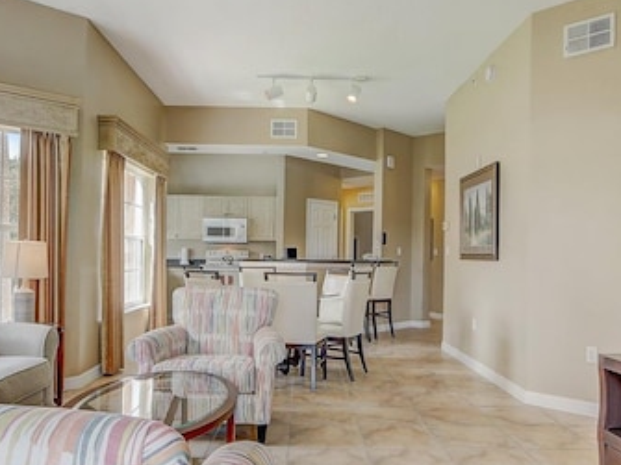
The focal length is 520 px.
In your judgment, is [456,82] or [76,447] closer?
[76,447]

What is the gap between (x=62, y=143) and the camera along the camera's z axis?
403cm

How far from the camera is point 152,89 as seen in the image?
6.10 m

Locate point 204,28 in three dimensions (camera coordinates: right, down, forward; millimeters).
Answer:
(-874, -1674, 4339)

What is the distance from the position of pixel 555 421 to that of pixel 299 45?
361 centimetres

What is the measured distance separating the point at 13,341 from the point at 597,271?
3.84 meters

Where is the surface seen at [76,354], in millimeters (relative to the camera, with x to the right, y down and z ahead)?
(-1889, 992, 4133)

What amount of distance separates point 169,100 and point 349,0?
11.4 ft

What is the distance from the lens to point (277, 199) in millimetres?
7654

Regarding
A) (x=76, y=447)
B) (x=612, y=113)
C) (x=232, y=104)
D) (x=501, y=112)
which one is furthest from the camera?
(x=232, y=104)

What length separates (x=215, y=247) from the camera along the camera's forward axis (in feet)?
25.0

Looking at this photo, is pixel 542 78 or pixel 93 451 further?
pixel 542 78

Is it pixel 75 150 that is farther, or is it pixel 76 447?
pixel 75 150

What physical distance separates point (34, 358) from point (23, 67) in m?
2.25

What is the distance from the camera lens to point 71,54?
413 cm

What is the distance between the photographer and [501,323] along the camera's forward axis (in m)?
4.43

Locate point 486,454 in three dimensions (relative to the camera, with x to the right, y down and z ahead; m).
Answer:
(1.00, 1.26, 2.92)

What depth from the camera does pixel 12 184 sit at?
399 cm

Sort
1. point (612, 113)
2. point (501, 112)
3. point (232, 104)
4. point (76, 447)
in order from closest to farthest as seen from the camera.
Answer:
1. point (76, 447)
2. point (612, 113)
3. point (501, 112)
4. point (232, 104)

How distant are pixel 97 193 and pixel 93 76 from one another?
97 cm

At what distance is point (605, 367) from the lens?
7.14 ft

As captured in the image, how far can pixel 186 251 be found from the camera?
731cm

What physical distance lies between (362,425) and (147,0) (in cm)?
337
